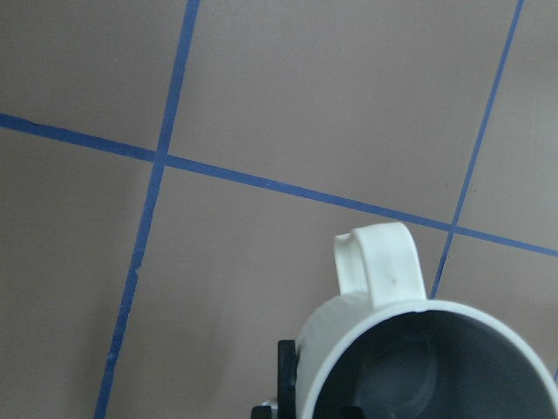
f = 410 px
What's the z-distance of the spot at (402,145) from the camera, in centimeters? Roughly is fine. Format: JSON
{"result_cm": 48}
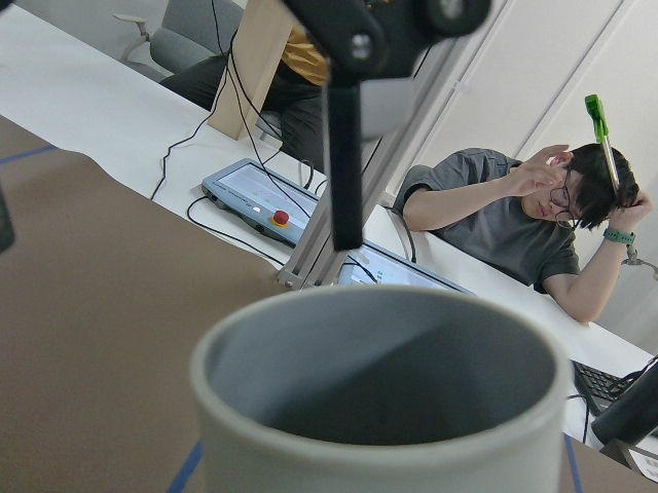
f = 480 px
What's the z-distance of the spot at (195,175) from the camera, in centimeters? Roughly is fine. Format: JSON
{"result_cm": 100}
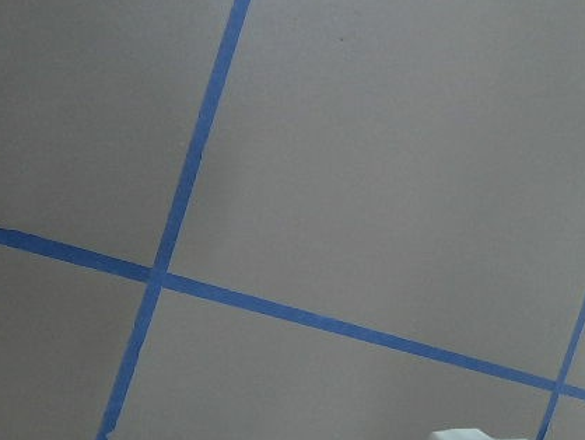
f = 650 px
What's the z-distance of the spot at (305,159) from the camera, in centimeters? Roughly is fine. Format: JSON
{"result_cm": 44}
